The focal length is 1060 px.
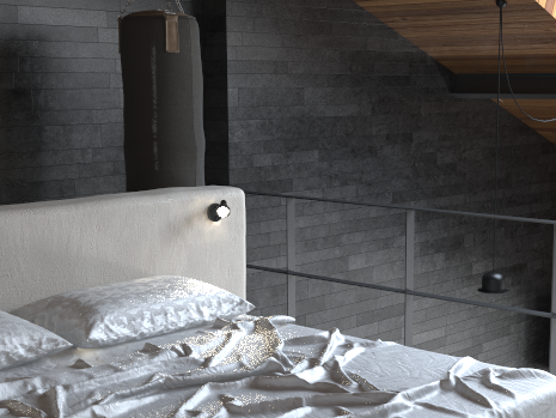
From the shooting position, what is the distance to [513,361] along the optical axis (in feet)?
30.9

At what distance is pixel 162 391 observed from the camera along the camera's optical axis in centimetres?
336

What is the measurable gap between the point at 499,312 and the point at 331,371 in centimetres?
596

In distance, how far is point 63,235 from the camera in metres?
4.33

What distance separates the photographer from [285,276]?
7212mm

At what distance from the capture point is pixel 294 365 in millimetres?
3556

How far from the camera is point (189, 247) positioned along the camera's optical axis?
480 centimetres

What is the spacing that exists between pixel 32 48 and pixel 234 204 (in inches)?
66.6

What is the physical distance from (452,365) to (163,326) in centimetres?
119

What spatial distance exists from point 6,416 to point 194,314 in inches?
47.0

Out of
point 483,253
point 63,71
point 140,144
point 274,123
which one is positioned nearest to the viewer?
point 140,144

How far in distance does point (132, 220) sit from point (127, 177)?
122 centimetres

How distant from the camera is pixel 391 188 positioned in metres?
7.97

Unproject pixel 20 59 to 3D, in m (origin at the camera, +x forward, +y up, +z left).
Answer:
(5.86, 0.80, 1.38)

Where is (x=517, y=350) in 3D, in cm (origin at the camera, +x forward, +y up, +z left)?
(946, -128, -217)

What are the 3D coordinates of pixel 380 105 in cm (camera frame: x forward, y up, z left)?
(780, 75, -76)

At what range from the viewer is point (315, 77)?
7273mm

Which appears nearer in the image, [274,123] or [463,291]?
[274,123]

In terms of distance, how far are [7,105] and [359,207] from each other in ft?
9.31

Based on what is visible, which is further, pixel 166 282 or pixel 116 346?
pixel 166 282

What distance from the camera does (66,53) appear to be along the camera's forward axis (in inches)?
239

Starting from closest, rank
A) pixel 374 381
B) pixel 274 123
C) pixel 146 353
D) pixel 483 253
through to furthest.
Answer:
pixel 374 381 → pixel 146 353 → pixel 274 123 → pixel 483 253

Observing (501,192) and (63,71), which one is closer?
(63,71)
